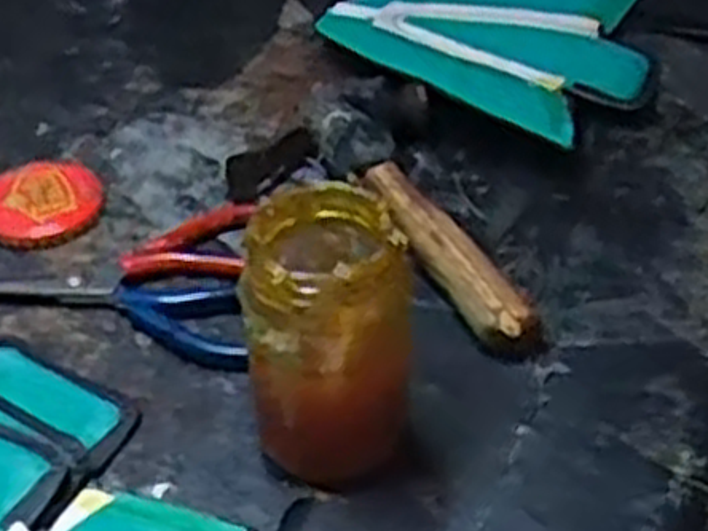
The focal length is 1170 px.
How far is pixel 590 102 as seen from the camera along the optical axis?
0.624 metres

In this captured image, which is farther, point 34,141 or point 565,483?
point 34,141

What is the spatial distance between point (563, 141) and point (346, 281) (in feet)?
0.734

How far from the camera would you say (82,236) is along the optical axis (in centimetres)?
57.0

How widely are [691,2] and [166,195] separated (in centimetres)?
36.1

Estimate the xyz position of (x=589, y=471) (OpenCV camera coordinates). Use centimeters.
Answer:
(9.4, 8.2, 46.0)

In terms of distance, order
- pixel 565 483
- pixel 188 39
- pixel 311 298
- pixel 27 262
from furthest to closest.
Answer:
pixel 188 39 > pixel 27 262 > pixel 565 483 > pixel 311 298

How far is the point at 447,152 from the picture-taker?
2.017ft

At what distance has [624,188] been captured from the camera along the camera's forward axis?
1.981ft

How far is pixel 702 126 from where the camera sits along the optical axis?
2.086 feet

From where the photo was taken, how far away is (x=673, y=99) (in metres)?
0.661

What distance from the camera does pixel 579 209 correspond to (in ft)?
1.942

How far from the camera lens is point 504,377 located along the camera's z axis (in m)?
0.498

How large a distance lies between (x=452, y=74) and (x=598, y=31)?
127mm

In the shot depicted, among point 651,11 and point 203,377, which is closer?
point 203,377

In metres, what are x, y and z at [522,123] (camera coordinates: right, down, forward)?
(0.085, -0.071, 0.584)

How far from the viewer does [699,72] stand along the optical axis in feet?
2.251

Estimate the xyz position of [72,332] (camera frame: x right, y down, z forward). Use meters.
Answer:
(-0.124, 0.030, 0.524)

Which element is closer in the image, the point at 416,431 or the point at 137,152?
the point at 416,431

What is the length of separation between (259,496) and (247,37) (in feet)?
1.142

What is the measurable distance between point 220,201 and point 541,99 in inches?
6.87

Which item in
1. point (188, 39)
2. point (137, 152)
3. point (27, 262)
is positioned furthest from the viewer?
point (188, 39)

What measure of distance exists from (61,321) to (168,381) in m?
0.063
